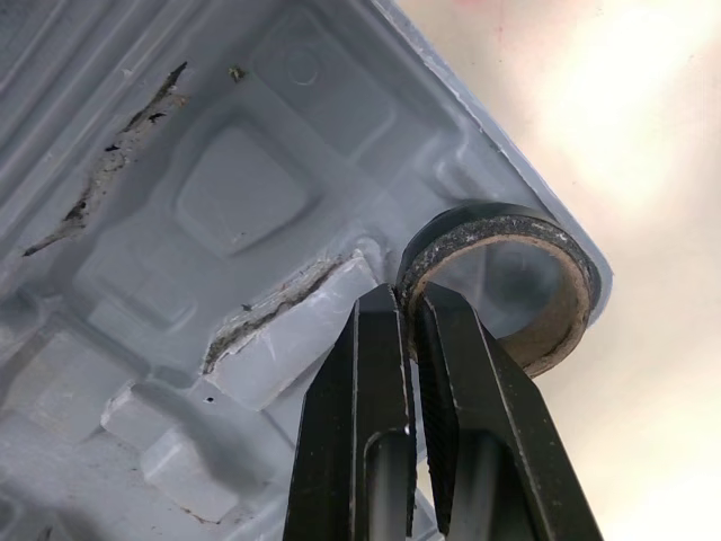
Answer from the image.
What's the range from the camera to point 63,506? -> 14.2cm.
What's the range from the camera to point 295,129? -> 10.4cm.
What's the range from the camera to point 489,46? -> 10.6cm.
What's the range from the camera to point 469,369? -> 6.7cm.
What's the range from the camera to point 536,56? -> 10.8cm.
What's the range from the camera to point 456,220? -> 9.6cm.
